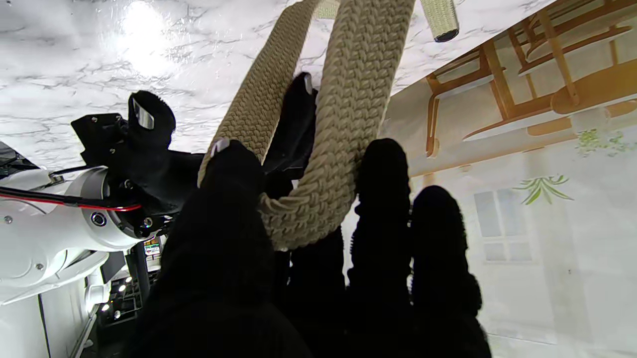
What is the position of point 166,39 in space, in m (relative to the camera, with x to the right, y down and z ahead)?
(-0.167, -0.172, 0.309)

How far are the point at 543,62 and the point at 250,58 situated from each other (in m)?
0.545

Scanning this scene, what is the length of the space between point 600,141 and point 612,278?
226 millimetres

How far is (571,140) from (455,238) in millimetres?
561

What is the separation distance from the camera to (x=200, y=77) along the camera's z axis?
15.78 inches

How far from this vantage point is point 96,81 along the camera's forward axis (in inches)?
14.34

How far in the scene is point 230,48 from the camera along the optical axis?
13.66 inches

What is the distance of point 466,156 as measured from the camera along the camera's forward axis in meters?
0.605

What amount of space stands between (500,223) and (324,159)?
0.585 meters

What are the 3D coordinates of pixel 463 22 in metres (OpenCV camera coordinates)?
(0.211, -0.235, 0.377)

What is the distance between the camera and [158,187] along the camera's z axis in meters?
0.220

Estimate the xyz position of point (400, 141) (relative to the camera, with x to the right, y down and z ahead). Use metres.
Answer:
(0.236, -0.131, 0.733)

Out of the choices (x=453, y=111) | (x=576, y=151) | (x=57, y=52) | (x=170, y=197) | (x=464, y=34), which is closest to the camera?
(x=170, y=197)

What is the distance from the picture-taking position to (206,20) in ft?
0.958

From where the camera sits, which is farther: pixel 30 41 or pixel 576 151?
pixel 576 151

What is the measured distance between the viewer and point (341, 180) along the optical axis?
113 millimetres

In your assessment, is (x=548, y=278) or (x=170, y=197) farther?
(x=548, y=278)

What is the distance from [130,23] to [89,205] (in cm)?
19.4

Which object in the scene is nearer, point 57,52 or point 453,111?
point 57,52

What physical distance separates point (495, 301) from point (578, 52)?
1.607 feet

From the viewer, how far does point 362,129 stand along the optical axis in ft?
0.379

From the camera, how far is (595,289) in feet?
1.460

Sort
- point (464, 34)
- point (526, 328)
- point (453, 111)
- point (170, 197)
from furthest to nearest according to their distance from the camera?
point (453, 111), point (526, 328), point (464, 34), point (170, 197)
